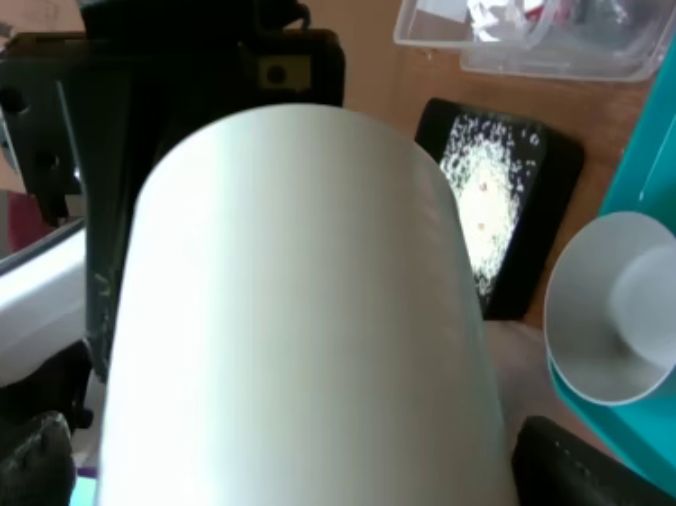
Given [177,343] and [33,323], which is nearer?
[177,343]

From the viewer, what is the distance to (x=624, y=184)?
0.436m

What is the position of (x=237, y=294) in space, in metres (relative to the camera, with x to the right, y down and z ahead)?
(-0.015, 0.006, 0.084)

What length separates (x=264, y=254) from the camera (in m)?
0.088

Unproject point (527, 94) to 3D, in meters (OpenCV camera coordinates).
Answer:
(0.187, -0.158, 0.593)

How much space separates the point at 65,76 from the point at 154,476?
113 mm

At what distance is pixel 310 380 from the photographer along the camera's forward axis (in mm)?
74

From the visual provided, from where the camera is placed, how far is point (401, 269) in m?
0.092

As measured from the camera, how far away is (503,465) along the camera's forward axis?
0.087 meters

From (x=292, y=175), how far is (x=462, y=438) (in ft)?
0.161

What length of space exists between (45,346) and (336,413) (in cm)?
30.6

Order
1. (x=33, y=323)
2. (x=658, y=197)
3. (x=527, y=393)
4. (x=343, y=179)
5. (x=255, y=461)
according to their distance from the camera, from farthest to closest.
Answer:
(x=527, y=393), (x=658, y=197), (x=33, y=323), (x=343, y=179), (x=255, y=461)

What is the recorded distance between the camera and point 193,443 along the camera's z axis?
0.071 metres

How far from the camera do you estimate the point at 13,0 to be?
81.2cm

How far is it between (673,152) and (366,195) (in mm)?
387

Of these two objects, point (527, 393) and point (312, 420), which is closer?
point (312, 420)

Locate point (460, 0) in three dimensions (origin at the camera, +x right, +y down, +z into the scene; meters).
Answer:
(0.142, -0.294, 0.683)

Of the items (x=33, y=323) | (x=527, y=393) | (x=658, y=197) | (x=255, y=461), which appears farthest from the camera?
(x=527, y=393)

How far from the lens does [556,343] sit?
16.59 inches

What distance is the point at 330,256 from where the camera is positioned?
89mm

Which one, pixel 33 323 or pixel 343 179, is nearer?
pixel 343 179

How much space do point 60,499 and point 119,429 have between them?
23 millimetres

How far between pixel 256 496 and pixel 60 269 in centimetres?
27.1
